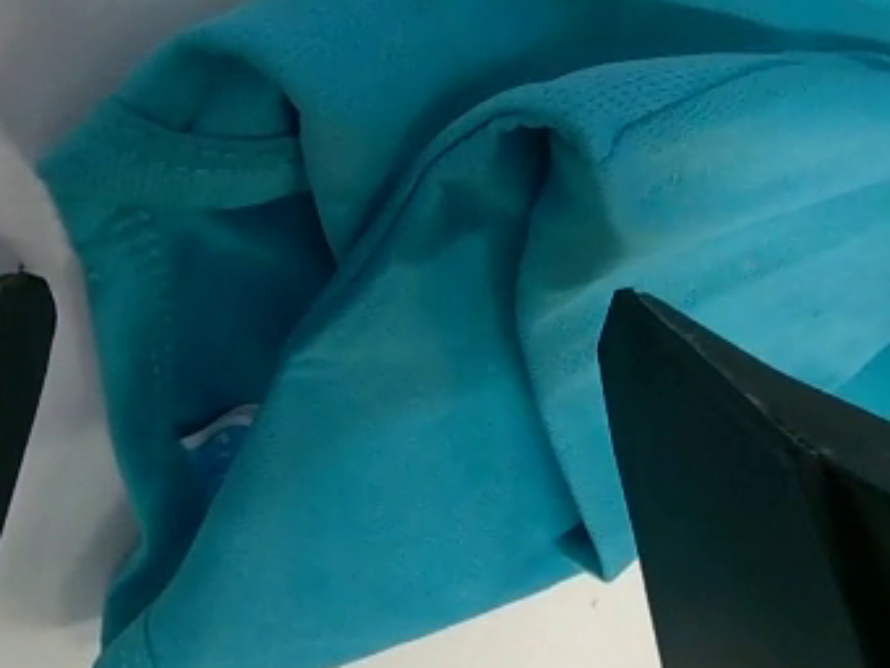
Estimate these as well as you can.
Work out how far the gripper fingertips are from the cloth at x=852, y=100. In inches, please. Just the number.

3.5

